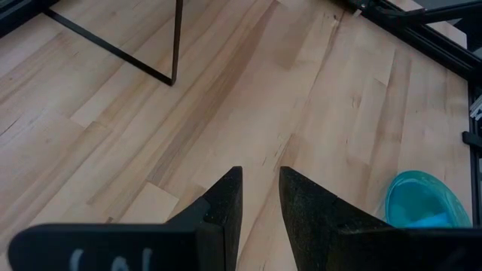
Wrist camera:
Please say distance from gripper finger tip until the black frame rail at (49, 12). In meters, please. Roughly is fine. 0.40m
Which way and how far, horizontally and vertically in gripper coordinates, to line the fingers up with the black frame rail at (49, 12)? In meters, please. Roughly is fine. 0.28m to the left, 0.10m up
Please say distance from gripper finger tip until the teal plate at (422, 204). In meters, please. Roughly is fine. 0.40m
